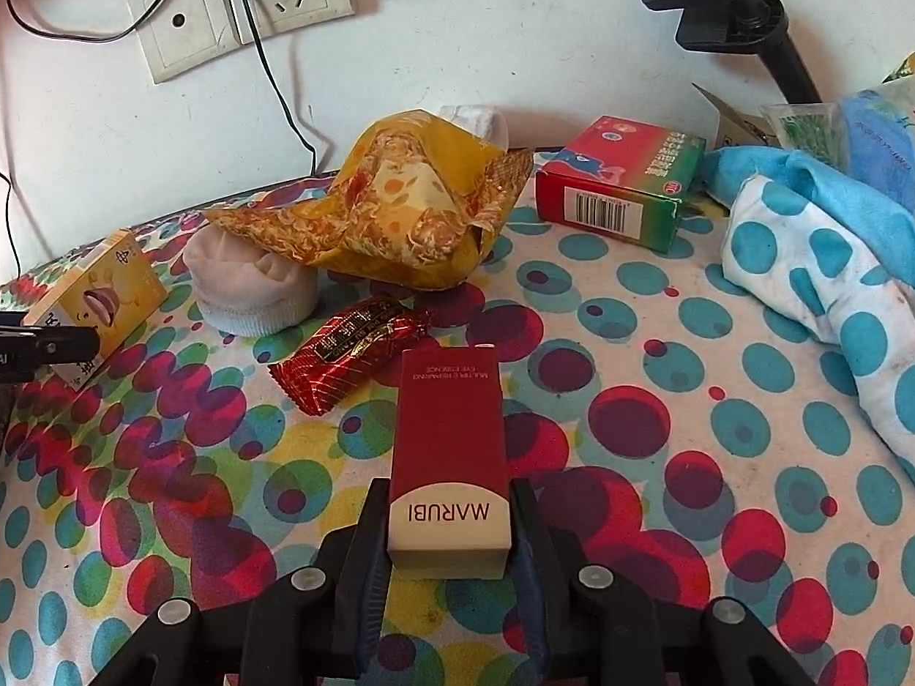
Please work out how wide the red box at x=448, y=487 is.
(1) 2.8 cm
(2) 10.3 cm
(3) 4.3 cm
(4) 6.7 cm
1
